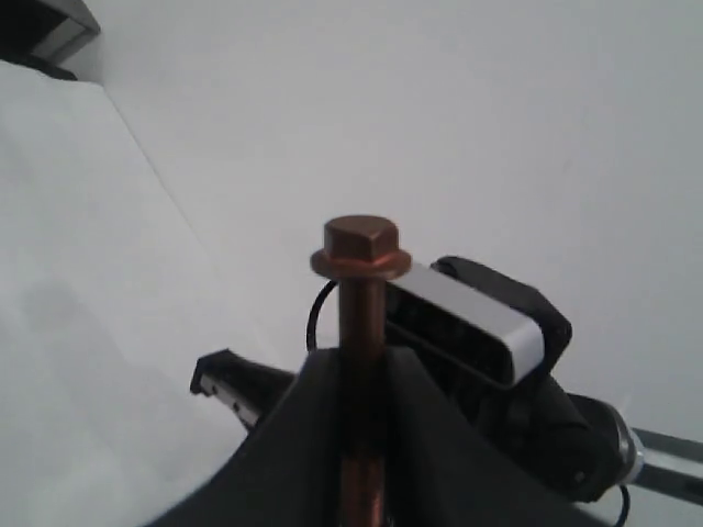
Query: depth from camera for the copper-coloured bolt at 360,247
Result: 9.8 cm
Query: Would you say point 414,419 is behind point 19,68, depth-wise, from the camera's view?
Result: no
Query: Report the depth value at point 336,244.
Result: 10.0 cm
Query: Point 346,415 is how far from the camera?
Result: 10.7 cm
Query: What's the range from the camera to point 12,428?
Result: 33.4 cm
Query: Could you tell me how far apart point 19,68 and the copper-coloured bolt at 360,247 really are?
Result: 64.2 cm
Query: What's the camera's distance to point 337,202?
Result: 71.3 cm
